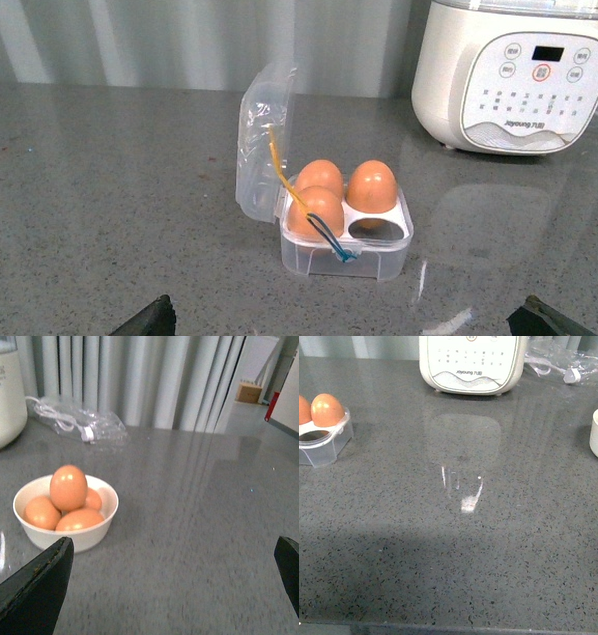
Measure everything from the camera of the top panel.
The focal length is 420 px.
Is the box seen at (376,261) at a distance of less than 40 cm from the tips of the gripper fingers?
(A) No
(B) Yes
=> B
